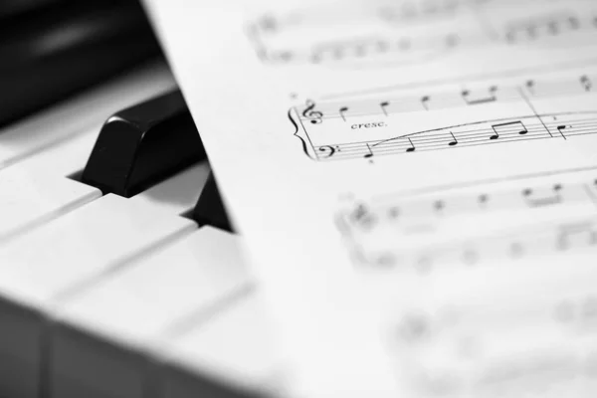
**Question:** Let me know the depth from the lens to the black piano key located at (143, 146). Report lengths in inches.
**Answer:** Depth: 13.6 inches.

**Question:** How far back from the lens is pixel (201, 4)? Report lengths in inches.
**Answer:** Pixel (201, 4) sits about 15.6 inches away.

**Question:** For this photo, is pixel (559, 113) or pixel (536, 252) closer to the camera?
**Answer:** Pixel (536, 252), I think.

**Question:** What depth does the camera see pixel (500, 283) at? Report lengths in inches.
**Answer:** It's roughly 11.5 inches from the lens.

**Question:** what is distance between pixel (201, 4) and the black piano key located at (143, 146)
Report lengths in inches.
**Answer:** ~2.6 inches

